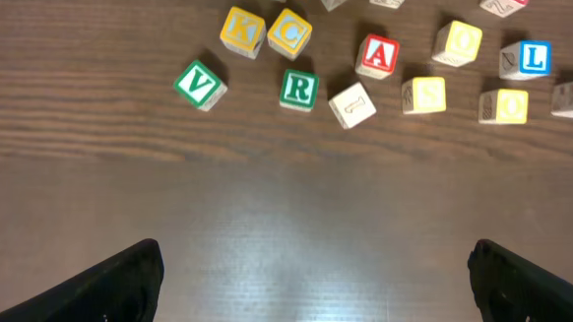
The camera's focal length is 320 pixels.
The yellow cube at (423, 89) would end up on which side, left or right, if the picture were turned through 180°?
left

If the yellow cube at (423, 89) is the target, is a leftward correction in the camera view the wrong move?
yes

